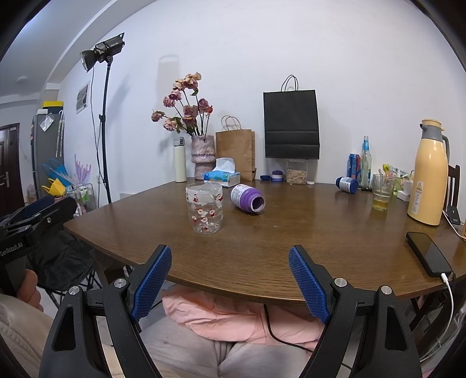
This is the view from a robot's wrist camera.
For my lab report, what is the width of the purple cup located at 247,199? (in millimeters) 65 mm
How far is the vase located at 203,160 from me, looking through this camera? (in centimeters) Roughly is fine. 91 cm
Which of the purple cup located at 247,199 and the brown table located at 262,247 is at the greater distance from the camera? the purple cup
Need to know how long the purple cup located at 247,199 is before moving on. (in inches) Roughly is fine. 4 in
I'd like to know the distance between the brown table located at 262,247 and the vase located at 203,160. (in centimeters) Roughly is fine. 70 cm
